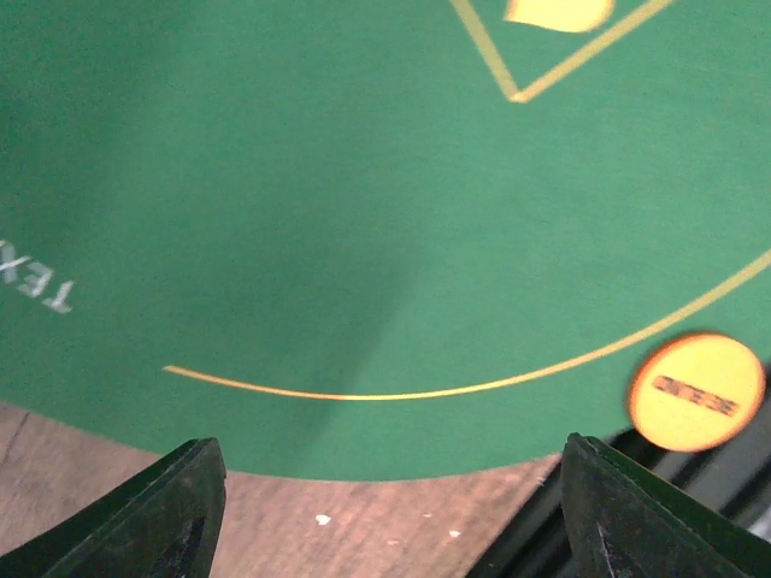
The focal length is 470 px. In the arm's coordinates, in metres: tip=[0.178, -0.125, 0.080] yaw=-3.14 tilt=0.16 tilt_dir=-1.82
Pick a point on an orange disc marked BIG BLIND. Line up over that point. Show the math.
Orange disc marked BIG BLIND: pixel (696, 390)
Going straight down, the gripper lands at: (384, 334)
Error right in the image ≈ 0.117 m
Error up in the image ≈ -0.025 m
Image right, in the arm's axes = (cos(yaw), sin(yaw)) = (cos(-3.14), sin(-3.14)) = (-1.000, -0.002)
Image up, in the arm's axes = (-sin(yaw), cos(yaw)) = (0.002, -1.000)
Move = error right * image right + error up * image up = 0.117 * (-1.000, -0.002) + (-0.025) * (0.002, -1.000) = (-0.117, 0.025) m
Target = tip + move = (0.178, -0.125) + (-0.117, 0.025) = (0.061, -0.100) m
Length of the move = sqrt((-0.117)^2 + 0.025^2) = 0.120 m
Lined up before moving (within 0.02 m)? 0.120 >= 0.02, so no
